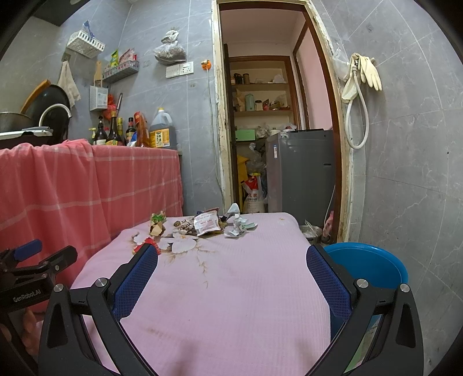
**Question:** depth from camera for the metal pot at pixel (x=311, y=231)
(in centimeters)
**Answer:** approximately 118.4 cm

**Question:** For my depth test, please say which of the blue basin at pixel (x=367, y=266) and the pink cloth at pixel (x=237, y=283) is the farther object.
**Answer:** the blue basin

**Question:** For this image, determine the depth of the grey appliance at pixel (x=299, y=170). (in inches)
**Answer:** approximately 49.0 in

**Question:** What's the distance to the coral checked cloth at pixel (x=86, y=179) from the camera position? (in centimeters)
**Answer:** approximately 29.4 cm

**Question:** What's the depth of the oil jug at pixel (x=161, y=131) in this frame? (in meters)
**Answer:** approximately 0.824 m

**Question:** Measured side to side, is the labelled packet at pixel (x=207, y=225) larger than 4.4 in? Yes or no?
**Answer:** no

